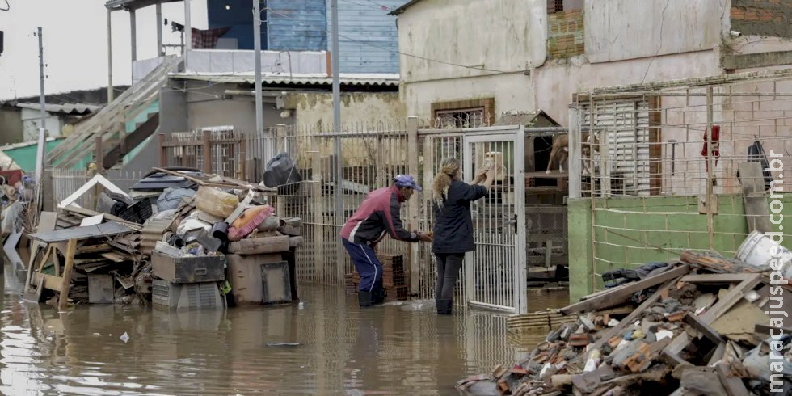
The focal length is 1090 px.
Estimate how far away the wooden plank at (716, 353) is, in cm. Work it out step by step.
Edges: (723, 340), (710, 366)
True span ≈ 20.4 cm
Span in pixels = √((723 − 710)² + (366 − 340)²) = 29 px
Distance from the camera = focal length × true span ÷ span in pixels = 1090 × 20.4 ÷ 29 = 766.8 cm
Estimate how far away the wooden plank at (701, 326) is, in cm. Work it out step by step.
Edges: (684, 315), (721, 342)
True span ≈ 32.6 cm
Span in pixels = √((721 − 684)² + (342 − 315)²) = 46 px
Distance from the camera = focal length × true span ÷ span in pixels = 1090 × 32.6 ÷ 46 = 772.5 cm
